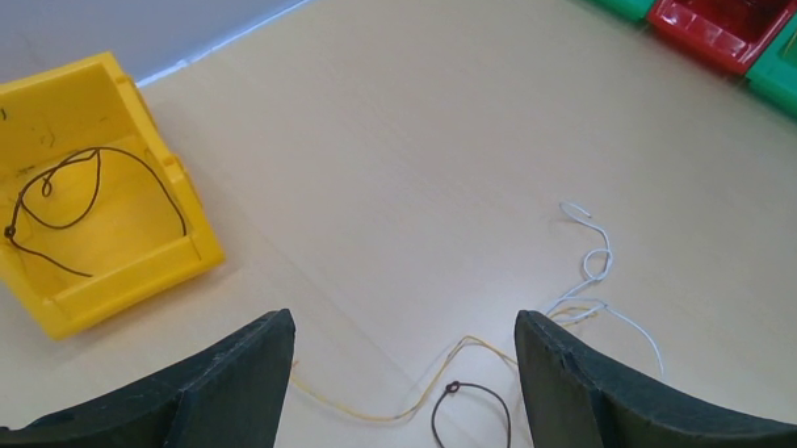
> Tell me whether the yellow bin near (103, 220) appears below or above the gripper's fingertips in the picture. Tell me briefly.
The yellow bin near (103, 220) appears above the gripper's fingertips in the picture.
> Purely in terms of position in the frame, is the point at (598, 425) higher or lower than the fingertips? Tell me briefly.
In the frame, the point at (598, 425) appears lower than the fingertips.
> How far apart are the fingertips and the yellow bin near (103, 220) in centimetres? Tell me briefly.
Distance from the fingertips to the yellow bin: 35.1 cm.
